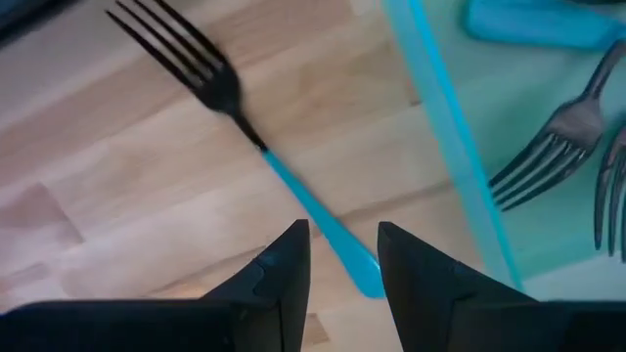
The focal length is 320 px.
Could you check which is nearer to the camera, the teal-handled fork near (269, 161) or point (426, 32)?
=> point (426, 32)
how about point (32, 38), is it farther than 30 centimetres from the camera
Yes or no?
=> no
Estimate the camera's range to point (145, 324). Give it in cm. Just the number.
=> 3.5
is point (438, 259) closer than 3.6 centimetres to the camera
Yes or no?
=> no
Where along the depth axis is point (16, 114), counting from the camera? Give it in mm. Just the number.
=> 150
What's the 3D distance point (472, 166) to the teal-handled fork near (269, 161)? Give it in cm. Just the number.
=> 9.1
